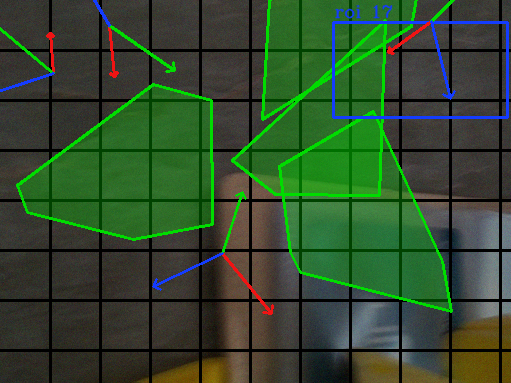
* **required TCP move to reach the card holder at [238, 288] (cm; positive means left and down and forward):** 1.3, -1.8, 0.9
